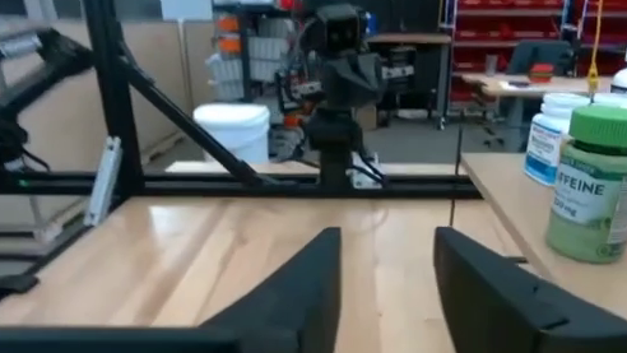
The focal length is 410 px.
camera to the point at (54,252) distance pls -> about 0.58 m
i need the depth for the point at (201,94) -> about 3.68 m
I'm trying to figure out if the point at (337,298) or the point at (569,8) is closer to the camera. Which? -> the point at (337,298)
Say the depth of the point at (51,240). -> about 2.25 m
Please tell me the depth of the point at (398,35) as seen from the camera. -> about 3.57 m
how far between the point at (54,252) and the point at (569,8) -> about 4.37 m
